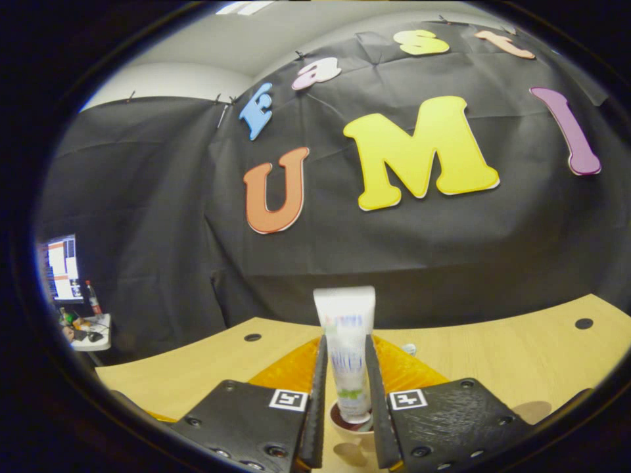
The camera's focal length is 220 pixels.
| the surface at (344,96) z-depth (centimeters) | 57.4 |
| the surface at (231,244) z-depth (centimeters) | 89.5 |
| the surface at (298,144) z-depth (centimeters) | 70.0 |
